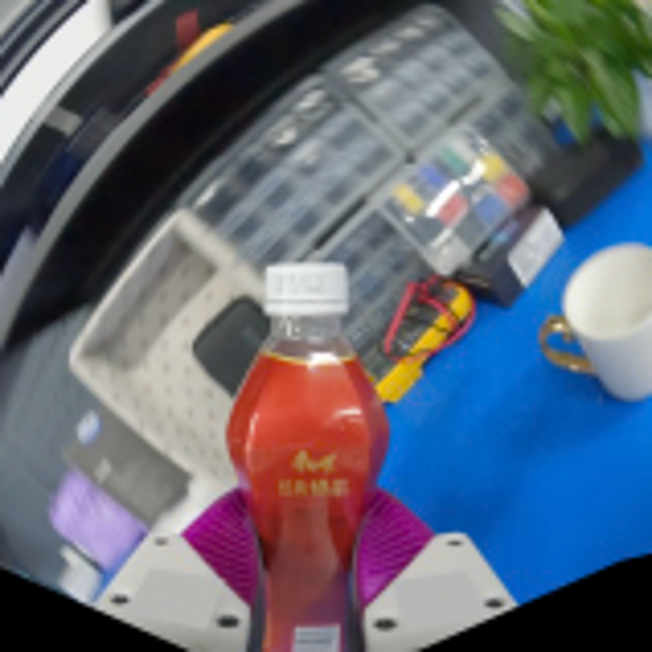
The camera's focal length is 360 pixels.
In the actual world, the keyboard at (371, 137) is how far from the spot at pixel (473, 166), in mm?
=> Approximately 148 millimetres.
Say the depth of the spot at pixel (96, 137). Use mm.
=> Approximately 428 millimetres.
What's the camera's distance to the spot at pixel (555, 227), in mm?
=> Approximately 383 millimetres.
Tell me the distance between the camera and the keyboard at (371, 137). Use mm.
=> Approximately 450 millimetres.
